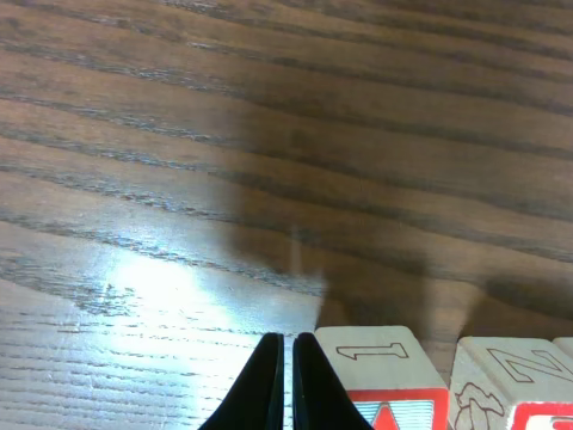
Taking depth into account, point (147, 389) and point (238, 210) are 6.5 centimetres apart.
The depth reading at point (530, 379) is 10.0 centimetres.
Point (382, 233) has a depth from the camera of 11.3 centimetres.
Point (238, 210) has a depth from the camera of 11.0 centimetres.
